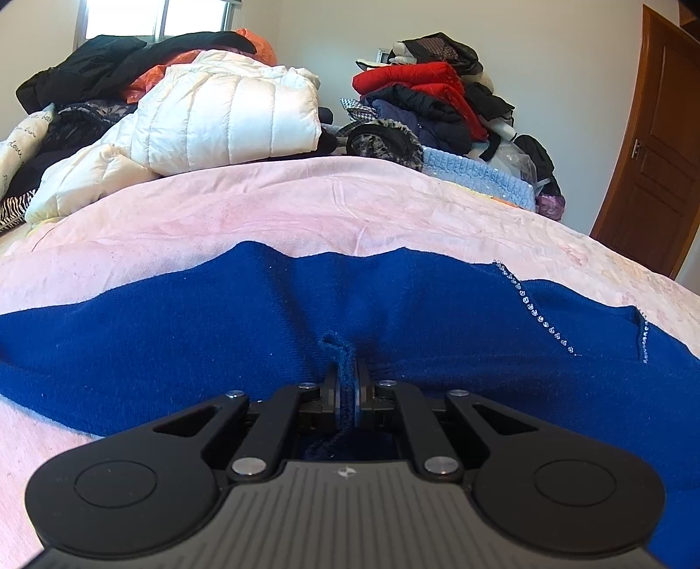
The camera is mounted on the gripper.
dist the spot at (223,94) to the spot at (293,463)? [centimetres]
48.4

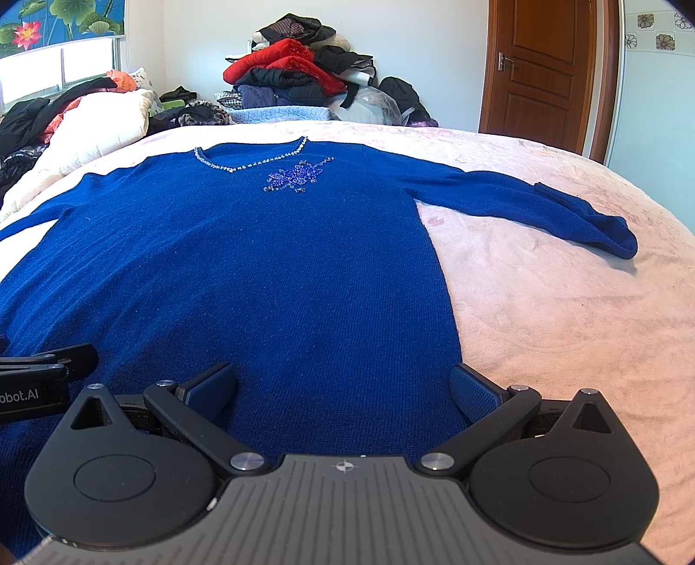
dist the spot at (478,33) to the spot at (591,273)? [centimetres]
238.3

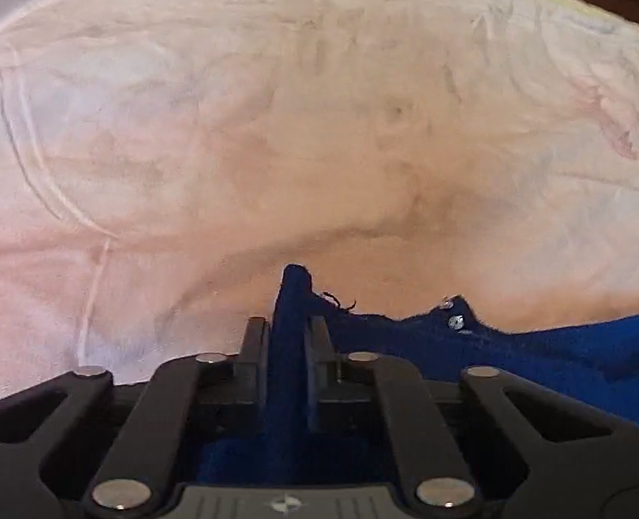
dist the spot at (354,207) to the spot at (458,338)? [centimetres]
6.7

